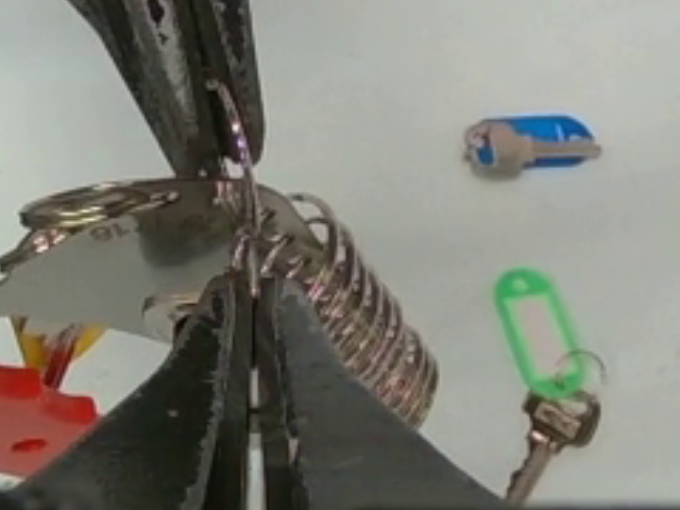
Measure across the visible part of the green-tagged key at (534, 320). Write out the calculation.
Real span ~ 4.9 cm
Opposite edges: (514, 269), (566, 398)
Apparent span = sqrt((566 - 514)**2 + (398 - 269)**2) = 139 px
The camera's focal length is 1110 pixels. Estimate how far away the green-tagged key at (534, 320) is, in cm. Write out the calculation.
Distance from the camera = focal length * real span / apparent span = 1110 * 4.9 / 139 = 39.1 cm
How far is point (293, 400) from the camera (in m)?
0.10
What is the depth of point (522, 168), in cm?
42.4
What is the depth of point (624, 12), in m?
0.47
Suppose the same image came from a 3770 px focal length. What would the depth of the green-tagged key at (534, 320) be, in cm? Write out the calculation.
Distance from the camera = focal length * real span / apparent span = 3770 * 4.9 / 139 = 132.9 cm
